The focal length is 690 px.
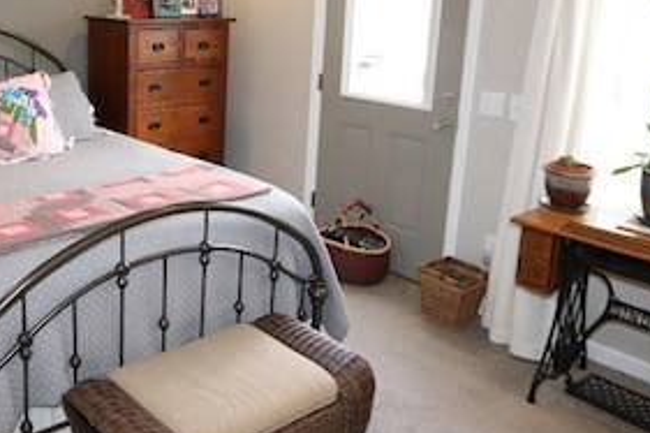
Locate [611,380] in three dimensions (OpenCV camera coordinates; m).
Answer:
(1.16, 0.67, 3.41)

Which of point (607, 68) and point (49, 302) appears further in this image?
point (607, 68)

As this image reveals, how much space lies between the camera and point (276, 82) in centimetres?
445

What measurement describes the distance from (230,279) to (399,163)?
1772 millimetres

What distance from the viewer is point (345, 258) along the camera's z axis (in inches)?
158

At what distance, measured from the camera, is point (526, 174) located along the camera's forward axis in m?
3.38

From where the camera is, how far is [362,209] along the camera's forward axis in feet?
14.1

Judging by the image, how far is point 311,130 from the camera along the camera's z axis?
4.36 metres

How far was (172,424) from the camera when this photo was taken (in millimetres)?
1868

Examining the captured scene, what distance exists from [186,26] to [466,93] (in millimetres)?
1640

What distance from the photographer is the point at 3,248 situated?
6.49ft

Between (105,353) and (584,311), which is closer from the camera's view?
(105,353)

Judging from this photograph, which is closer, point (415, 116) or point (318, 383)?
point (318, 383)

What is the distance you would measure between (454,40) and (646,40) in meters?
0.83

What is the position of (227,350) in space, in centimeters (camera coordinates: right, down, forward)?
(-32, 42, 222)

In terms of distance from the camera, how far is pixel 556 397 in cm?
323

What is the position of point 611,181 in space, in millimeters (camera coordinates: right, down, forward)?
(1209, -176, 3421)

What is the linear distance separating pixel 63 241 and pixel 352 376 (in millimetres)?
996

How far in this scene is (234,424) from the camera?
1933 millimetres

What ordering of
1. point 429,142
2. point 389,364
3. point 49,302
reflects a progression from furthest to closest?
1. point 429,142
2. point 389,364
3. point 49,302

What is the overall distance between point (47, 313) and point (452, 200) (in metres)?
2.41

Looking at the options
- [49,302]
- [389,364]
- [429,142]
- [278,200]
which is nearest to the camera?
[49,302]

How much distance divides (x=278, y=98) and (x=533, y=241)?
1971 mm
